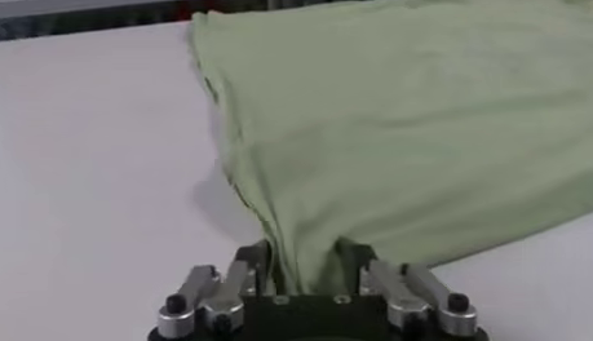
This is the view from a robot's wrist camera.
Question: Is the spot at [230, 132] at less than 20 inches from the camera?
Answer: Yes.

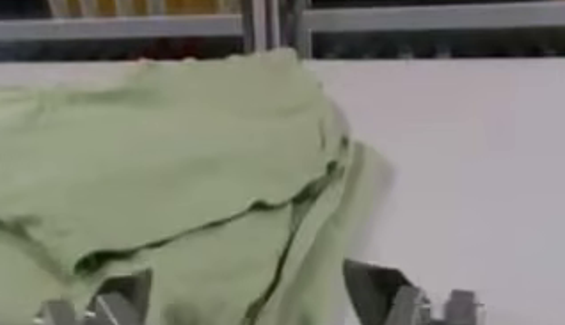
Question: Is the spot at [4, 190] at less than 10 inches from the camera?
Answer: No.

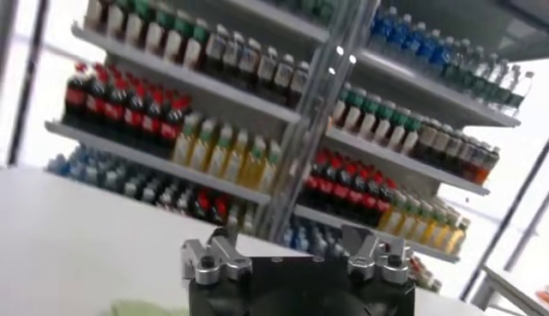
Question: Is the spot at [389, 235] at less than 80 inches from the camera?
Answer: Yes.

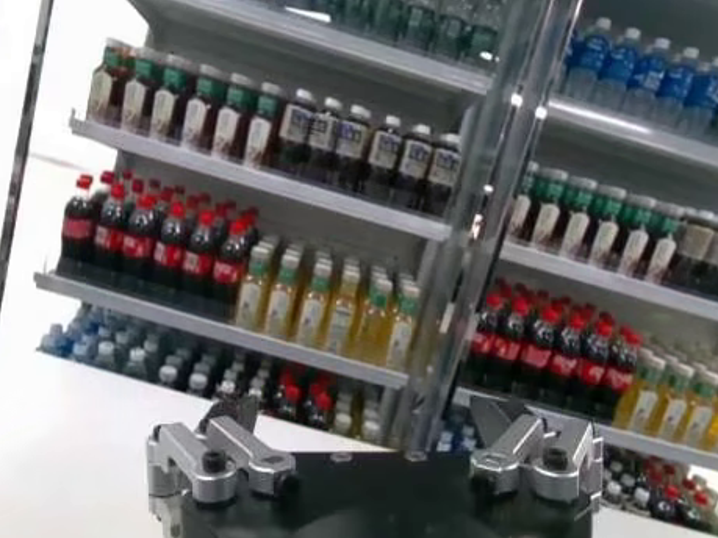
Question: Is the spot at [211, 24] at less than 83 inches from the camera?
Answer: Yes.

